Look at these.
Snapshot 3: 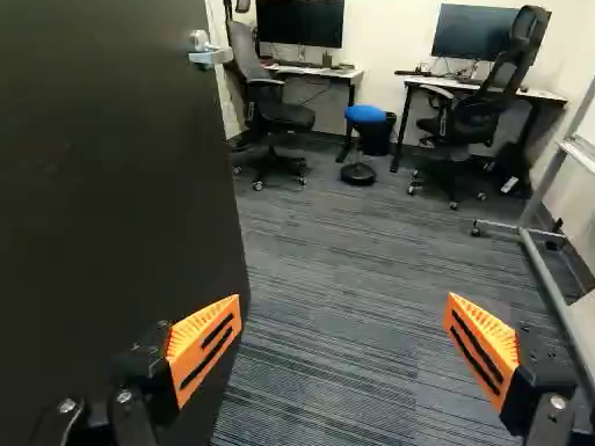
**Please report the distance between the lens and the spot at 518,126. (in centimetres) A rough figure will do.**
243 cm, roughly.

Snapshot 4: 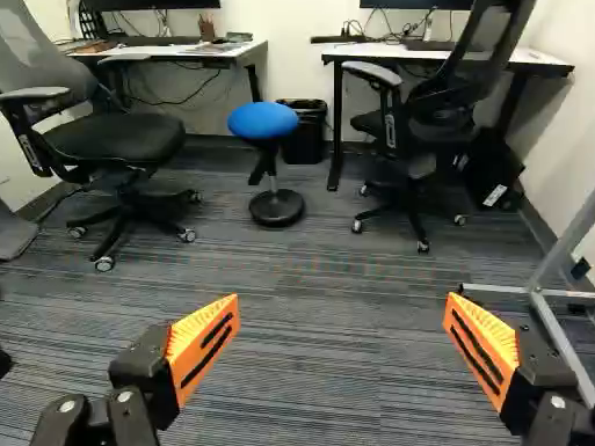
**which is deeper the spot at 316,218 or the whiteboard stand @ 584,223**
Probably the spot at 316,218.

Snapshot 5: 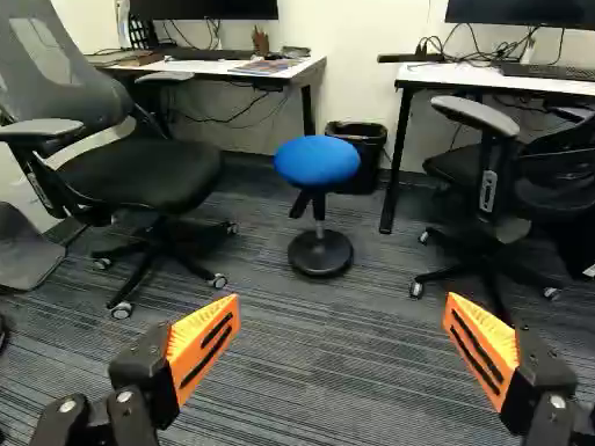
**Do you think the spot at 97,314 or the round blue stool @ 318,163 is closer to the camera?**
Should be the round blue stool @ 318,163.

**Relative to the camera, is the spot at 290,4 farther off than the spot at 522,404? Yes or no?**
yes

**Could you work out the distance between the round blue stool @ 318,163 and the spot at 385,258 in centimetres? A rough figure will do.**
Approximately 67 cm.

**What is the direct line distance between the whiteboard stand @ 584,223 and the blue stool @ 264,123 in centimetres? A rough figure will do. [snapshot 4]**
approx 124 cm

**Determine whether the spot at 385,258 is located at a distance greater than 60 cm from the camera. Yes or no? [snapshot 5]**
yes

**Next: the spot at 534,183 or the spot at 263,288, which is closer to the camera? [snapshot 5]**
Closer: the spot at 534,183

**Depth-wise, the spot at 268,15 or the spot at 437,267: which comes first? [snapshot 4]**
The spot at 437,267, I think.

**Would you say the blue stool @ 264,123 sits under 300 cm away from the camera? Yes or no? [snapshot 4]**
yes

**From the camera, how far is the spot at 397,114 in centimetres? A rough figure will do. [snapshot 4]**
Roughly 107 cm from the viewpoint.

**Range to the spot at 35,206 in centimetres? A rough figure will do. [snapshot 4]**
Approximately 188 cm.

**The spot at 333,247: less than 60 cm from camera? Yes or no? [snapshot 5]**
no

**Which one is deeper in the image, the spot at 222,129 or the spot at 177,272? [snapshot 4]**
The spot at 222,129 is farther.

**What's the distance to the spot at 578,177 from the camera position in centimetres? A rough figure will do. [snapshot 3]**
It's roughly 157 cm from the lens.

